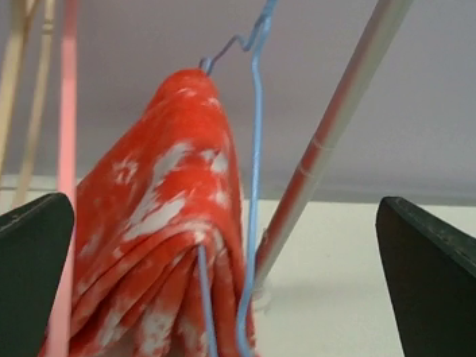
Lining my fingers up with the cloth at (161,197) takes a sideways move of 5.5 centimetres to the left.
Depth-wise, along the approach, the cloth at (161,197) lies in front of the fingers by 13.0 centimetres.
